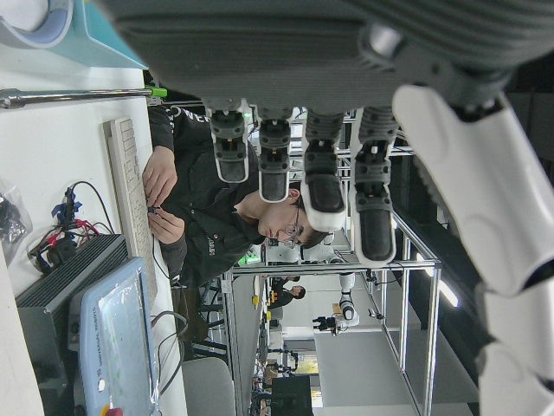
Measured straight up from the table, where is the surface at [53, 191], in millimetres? 0
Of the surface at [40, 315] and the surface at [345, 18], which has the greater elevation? surface at [345, 18]
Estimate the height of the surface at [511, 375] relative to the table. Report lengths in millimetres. 405
